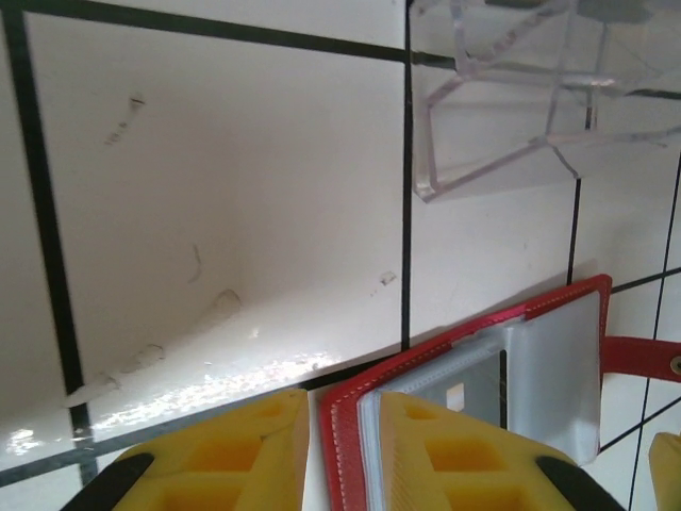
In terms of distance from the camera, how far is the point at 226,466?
0.238ft

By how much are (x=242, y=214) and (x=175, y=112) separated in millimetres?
29

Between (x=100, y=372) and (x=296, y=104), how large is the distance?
0.276ft

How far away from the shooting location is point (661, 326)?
0.858ft

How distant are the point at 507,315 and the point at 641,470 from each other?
0.705ft

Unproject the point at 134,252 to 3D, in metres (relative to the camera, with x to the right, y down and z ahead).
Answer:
(-0.049, -0.001, 0.100)

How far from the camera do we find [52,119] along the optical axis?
87 millimetres

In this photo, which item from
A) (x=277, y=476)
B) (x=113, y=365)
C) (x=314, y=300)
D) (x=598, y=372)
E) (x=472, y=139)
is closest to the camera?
(x=277, y=476)

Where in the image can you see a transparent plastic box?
(511,117)

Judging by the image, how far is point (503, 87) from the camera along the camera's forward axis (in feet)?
0.502

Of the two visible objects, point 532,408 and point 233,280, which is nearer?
point 233,280

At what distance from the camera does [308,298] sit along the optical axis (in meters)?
0.127

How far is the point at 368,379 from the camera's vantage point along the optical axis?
0.136 metres

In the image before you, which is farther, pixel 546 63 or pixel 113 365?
pixel 546 63

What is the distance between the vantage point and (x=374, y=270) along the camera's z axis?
0.138 m

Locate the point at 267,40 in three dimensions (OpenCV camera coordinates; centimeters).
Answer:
(-1.8, -5.6, 10.7)

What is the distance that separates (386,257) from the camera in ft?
0.457

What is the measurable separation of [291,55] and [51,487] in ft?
0.401
